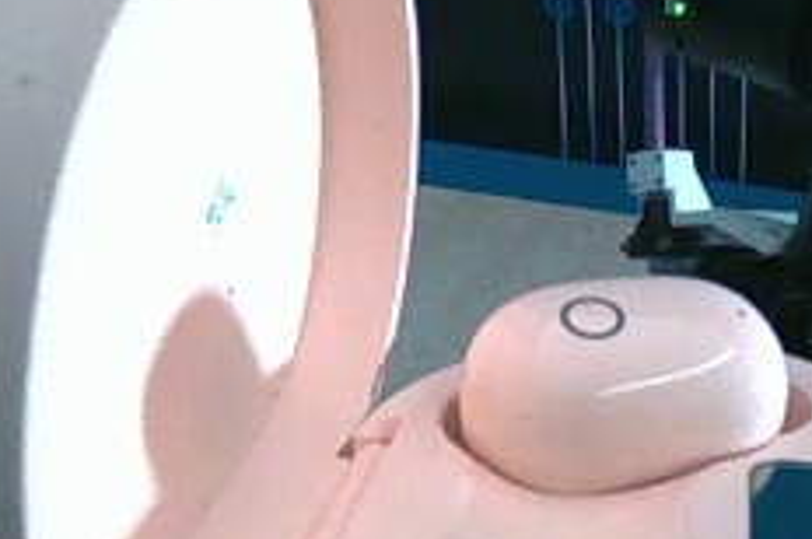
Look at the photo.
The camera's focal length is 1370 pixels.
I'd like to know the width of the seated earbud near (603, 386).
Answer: 2.1 centimeters.
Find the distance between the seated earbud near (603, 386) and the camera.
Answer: 8.1 centimeters.
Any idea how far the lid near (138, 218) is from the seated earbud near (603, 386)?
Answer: 2.8 centimeters.
